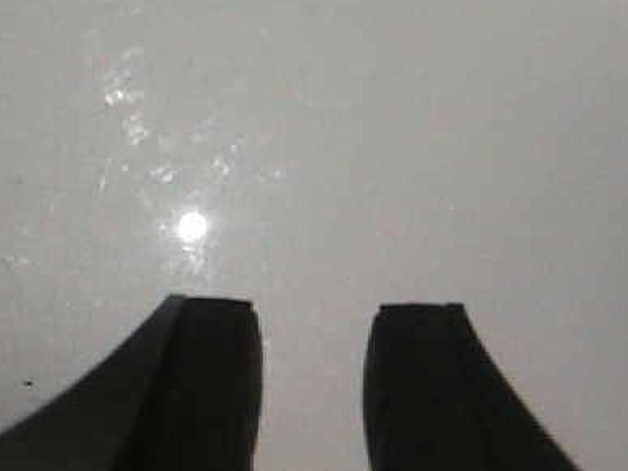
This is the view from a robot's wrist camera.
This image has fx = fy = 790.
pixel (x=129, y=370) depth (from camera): 4 inches
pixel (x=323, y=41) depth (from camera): 16 inches
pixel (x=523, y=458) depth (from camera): 3 inches
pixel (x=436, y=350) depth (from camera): 4 inches
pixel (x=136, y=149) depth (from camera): 14 inches
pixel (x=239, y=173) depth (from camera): 14 inches
